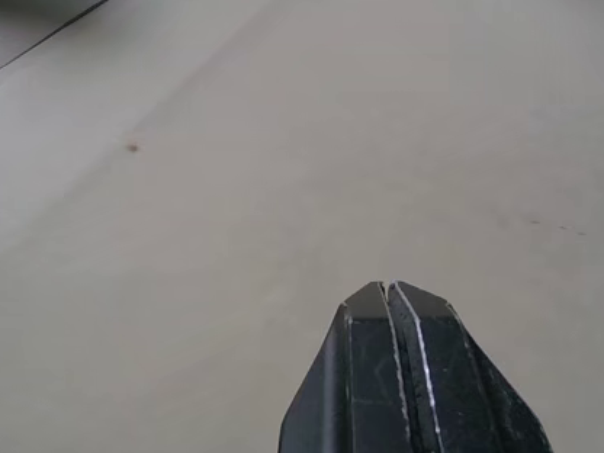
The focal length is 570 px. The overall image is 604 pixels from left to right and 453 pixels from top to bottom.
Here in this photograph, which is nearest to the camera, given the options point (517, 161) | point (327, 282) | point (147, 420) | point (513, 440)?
point (513, 440)

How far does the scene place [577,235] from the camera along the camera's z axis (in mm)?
198

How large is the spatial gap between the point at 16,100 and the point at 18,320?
100 mm

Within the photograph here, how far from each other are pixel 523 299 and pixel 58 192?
0.15 metres

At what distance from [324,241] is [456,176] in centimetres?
6.4

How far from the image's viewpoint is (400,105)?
0.24 meters

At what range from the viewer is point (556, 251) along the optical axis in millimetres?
191

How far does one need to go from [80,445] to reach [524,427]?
100mm

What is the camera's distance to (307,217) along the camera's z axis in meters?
0.19

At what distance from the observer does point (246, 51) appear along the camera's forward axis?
0.831 feet

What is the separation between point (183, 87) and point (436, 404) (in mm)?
193

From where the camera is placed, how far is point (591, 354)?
0.16 meters

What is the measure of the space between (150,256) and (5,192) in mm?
51

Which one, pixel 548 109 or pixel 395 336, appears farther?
pixel 548 109

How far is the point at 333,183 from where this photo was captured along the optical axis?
0.20 meters

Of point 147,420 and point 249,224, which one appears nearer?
point 147,420

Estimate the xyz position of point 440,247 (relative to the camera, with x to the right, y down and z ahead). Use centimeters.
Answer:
(4.5, 0.7, 18.4)

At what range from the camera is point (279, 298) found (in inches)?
6.36

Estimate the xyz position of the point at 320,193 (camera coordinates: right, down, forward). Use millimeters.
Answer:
(6, -11, 196)

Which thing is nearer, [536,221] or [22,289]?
[22,289]

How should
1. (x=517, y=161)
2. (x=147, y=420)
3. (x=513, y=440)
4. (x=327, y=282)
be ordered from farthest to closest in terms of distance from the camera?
(x=517, y=161)
(x=327, y=282)
(x=147, y=420)
(x=513, y=440)

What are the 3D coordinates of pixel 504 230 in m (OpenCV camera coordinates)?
(0.070, 0.001, 0.194)

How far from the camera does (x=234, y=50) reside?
0.25m
